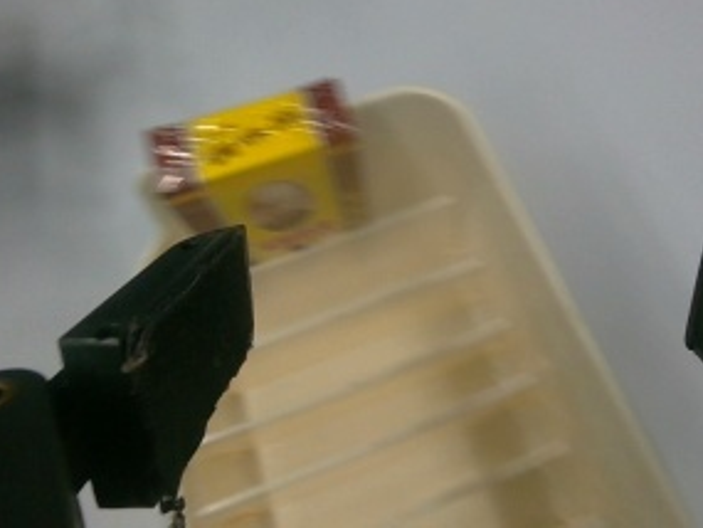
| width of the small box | 56 mm |
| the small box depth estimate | 154 mm |
